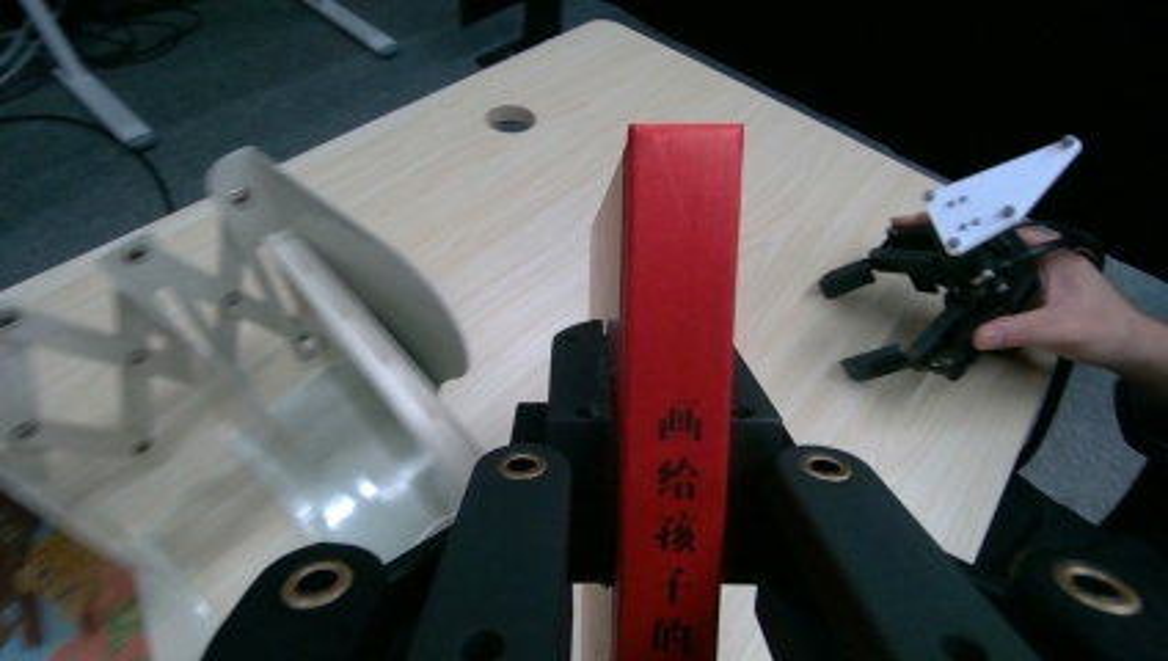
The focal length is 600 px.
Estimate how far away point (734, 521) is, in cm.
8.0
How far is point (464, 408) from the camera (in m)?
0.394
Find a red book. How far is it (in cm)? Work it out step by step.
Position in the image: (670, 334)
Edge pixels: (615, 389), (730, 394)
Apparent size = √((730 − 615)² + (394 − 389)²) = 115 px
Actual size ≈ 1.3 cm
Depth = focal length × actual size ÷ apparent size = 600 × 1.3 ÷ 115 = 6.8 cm
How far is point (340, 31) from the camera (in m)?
1.941
